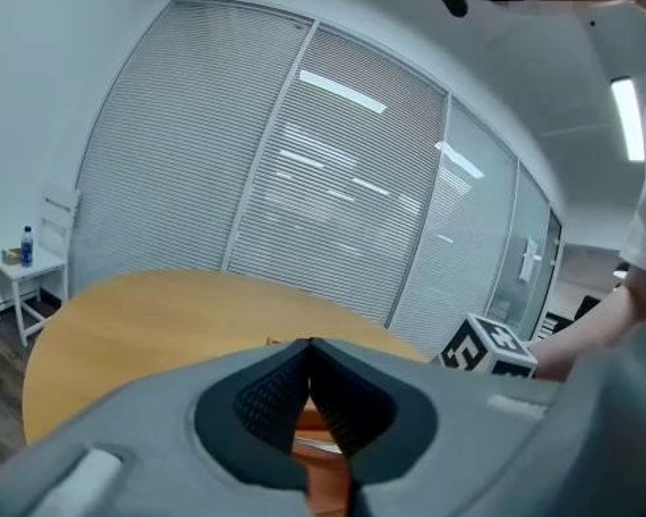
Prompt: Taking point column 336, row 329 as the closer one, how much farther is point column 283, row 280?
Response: 407 millimeters

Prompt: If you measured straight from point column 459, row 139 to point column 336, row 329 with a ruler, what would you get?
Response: 1614 millimeters

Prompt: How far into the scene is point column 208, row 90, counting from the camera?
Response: 771 millimeters

